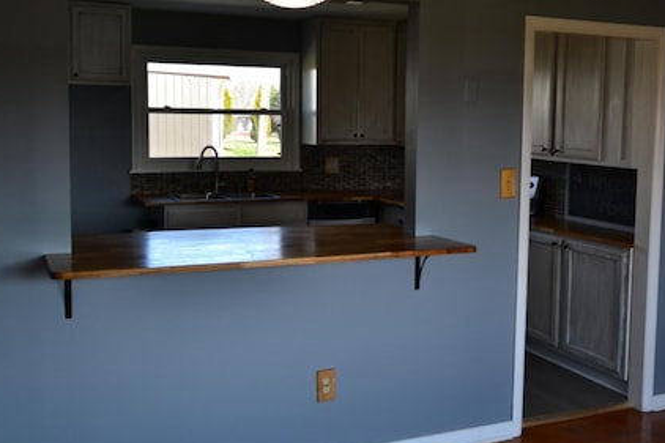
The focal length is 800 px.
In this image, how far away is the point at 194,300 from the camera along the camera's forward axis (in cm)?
303

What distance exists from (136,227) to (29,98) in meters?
3.05

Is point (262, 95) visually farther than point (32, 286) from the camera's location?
Yes

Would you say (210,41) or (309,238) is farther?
(210,41)

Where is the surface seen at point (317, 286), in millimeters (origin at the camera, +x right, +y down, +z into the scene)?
(-58, 257, 3210)

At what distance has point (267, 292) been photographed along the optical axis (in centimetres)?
314

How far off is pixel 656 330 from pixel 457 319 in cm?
117

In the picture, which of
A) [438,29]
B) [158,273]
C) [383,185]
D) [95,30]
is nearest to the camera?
[158,273]

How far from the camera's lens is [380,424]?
338cm

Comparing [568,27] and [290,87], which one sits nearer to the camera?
[568,27]

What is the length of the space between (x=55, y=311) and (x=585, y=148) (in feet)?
9.98

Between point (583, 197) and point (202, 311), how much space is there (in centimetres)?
284

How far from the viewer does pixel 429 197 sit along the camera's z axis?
339cm

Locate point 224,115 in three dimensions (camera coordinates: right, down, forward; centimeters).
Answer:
(-80, -79, 597)

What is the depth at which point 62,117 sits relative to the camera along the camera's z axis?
9.18 feet

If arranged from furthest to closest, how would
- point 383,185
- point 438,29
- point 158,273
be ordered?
point 383,185 > point 438,29 > point 158,273

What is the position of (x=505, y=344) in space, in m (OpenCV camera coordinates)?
(0.78, 0.56, 3.61)

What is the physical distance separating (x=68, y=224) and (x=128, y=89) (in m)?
2.97

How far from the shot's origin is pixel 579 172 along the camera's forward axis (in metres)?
4.96

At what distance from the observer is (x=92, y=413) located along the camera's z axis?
2932 mm

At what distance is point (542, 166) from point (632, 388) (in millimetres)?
1741

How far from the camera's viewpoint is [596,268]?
14.1ft

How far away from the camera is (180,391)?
3043 mm
